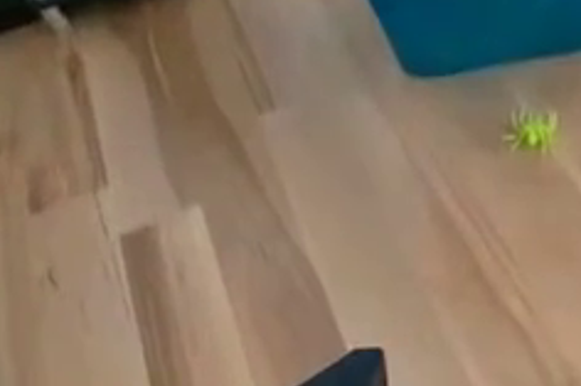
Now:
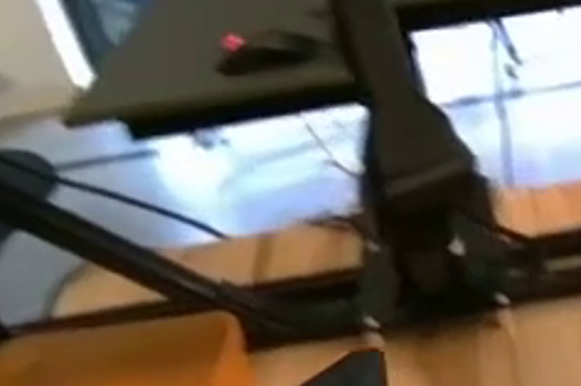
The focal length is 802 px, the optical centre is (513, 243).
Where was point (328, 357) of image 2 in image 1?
[2, 51]
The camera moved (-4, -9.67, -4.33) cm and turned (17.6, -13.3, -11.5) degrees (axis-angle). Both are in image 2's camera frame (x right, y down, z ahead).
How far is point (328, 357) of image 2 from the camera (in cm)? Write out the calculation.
Same point in image 1: (2, 51)
Lens distortion: too large to triangulate
Depth ≈ 64.1 cm
